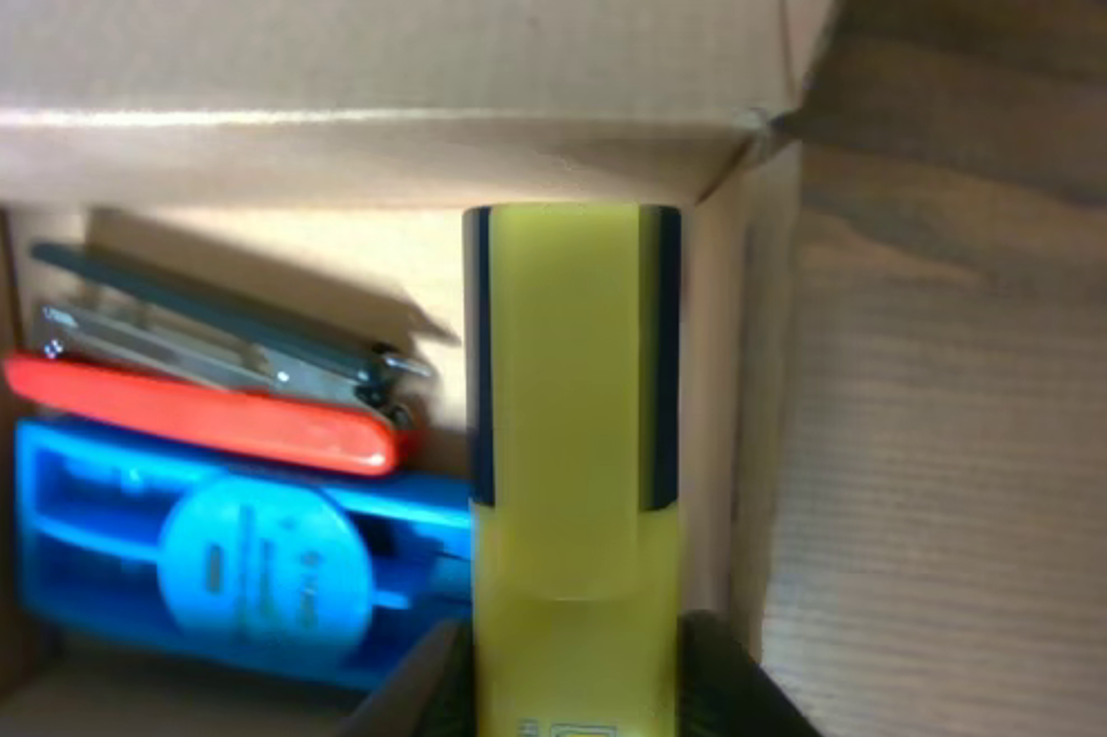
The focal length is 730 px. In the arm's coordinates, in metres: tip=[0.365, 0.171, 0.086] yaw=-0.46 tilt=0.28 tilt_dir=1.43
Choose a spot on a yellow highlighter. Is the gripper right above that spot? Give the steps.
Yellow highlighter: at (574, 265)
Spot straight below the gripper: (578, 667)
Offset right in the picture ≈ 0.000 m
Offset up in the picture ≈ 0.051 m
Picture right, in the arm's axes = (cos(yaw), sin(yaw)) = (cos(-0.46), sin(-0.46)) = (0.896, -0.444)
Picture up, in the arm's axes = (-sin(yaw), cos(yaw)) = (0.444, 0.896)
Move = offset right × picture right + offset up × picture up = 0.000 × (0.896, -0.444) + 0.051 × (0.444, 0.896) = (0.023, 0.046) m
Goal = tip + move = (0.365, 0.171) + (0.023, 0.046) = (0.388, 0.217) m
Distance to move = √(0.023² + 0.046²) = 0.051 m
Lined up (within 0.02 m)? 0.051 ≥ 0.02, so no
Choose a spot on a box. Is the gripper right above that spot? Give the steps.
Box: at (261, 142)
Spot straight below the gripper: (578, 667)
Offset right in the picture ≈ -0.045 m
Offset up in the picture ≈ 0.068 m
Picture right, in the arm's axes = (cos(yaw), sin(yaw)) = (cos(-0.46), sin(-0.46)) = (0.896, -0.444)
Picture up, in the arm's axes = (-sin(yaw), cos(yaw)) = (0.444, 0.896)
Move = offset right × picture right + offset up × picture up = -0.045 × (0.896, -0.444) + 0.068 × (0.444, 0.896) = (-0.010, 0.081) m
Goal = tip + move = (0.365, 0.171) + (-0.010, 0.081) = (0.355, 0.252) m
Distance to move = √((-0.010)² + 0.081²) = 0.082 m
Lined up (within 0.02 m)? 0.082 ≥ 0.02, so no
